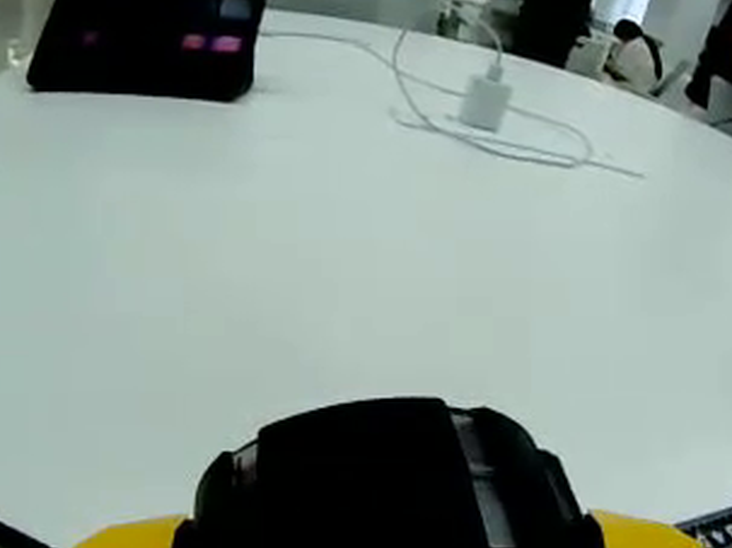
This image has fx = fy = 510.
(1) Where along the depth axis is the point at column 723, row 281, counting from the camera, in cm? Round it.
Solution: The depth is 37 centimetres.
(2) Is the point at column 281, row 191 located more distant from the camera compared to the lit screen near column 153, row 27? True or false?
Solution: false
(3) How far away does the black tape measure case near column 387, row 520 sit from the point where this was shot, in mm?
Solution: About 74 millimetres.
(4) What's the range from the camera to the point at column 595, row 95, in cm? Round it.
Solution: About 92 centimetres from the camera.
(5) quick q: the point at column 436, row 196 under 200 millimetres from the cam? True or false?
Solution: false
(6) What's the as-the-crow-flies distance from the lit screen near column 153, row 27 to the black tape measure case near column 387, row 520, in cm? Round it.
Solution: Estimated: 49 centimetres.
